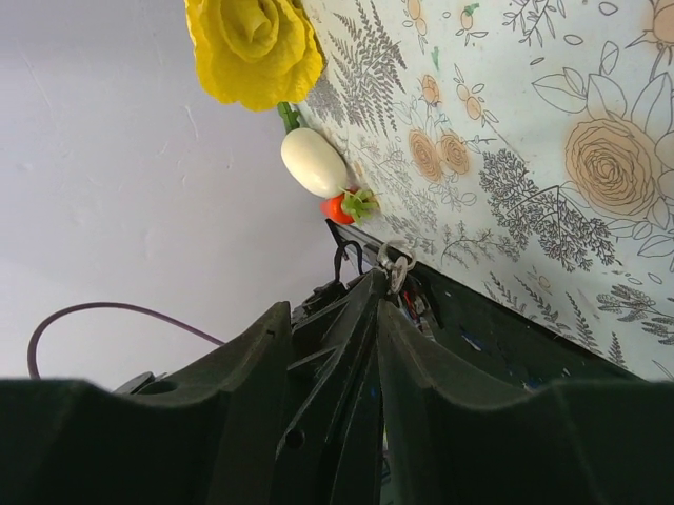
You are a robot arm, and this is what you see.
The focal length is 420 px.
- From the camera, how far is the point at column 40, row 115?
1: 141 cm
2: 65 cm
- 2
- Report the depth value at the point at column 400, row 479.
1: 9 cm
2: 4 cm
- 1
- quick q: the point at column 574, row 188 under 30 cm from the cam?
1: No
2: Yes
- 2
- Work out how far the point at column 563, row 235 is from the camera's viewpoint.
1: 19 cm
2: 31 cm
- 1
